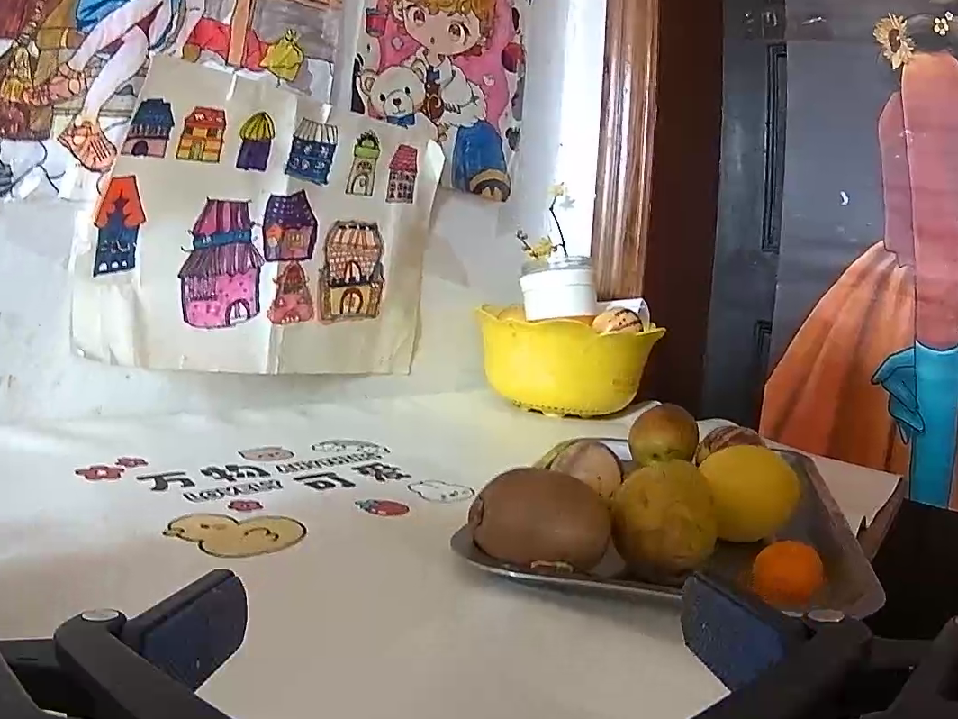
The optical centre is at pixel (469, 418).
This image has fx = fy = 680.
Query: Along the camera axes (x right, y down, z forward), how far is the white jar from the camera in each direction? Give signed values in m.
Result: (0.092, -0.130, 0.681)
